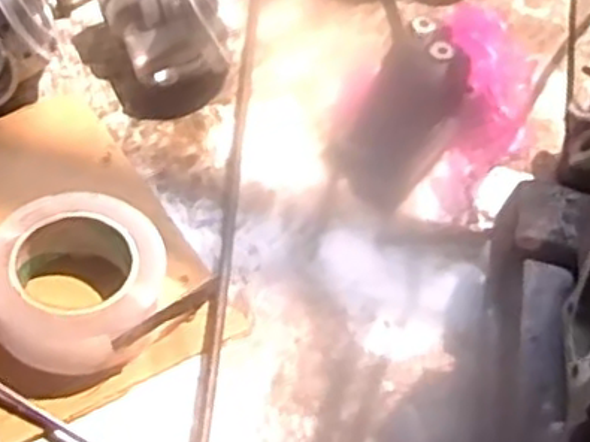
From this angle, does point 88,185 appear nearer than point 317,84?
Yes

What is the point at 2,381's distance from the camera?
0.549 m

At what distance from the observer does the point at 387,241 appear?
67.3 cm

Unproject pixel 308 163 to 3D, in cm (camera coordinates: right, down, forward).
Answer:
(1.0, -4.7, 73.5)

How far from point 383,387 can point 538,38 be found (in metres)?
0.414

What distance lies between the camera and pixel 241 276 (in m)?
0.638

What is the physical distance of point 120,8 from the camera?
0.742 m

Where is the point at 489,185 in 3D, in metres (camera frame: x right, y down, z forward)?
(0.150, -0.027, 0.723)

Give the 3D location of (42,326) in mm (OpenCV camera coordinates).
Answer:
(-159, 67, 545)

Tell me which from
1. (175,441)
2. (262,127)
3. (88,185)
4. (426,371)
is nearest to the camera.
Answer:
(175,441)

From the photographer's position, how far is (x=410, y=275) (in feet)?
2.129

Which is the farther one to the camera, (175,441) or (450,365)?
(450,365)

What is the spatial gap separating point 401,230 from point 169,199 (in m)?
0.175

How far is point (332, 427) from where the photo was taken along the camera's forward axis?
573mm

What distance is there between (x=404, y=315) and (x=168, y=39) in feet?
0.953

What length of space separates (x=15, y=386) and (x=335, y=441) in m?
0.206

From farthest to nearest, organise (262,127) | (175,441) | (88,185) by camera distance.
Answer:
(262,127), (88,185), (175,441)

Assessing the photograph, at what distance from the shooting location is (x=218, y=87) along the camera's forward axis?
0.764 m

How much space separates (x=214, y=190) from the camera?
0.688 meters

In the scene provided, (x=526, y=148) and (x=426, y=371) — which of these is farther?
(x=526, y=148)

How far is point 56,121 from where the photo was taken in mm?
710

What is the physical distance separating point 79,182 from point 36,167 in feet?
0.129

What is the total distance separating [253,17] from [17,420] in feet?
1.456
